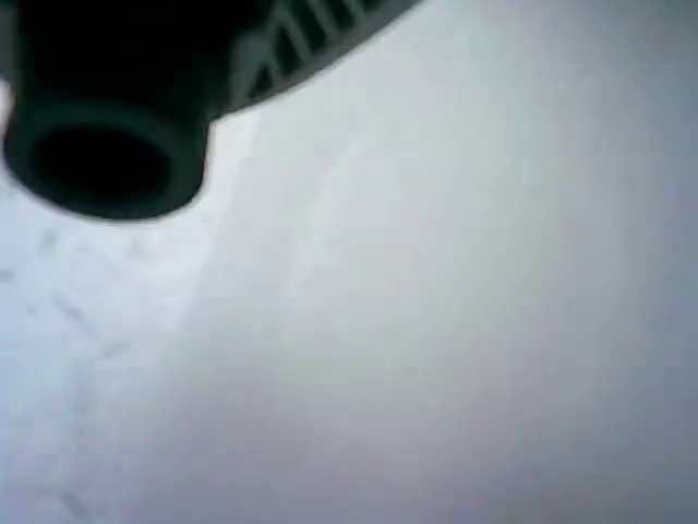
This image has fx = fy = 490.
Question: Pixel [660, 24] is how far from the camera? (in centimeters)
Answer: It's 19.7 cm away.

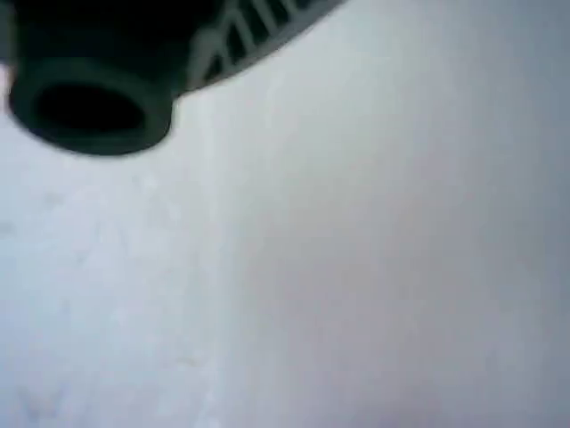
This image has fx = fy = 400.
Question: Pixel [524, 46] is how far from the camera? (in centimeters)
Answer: It's 24.1 cm away.

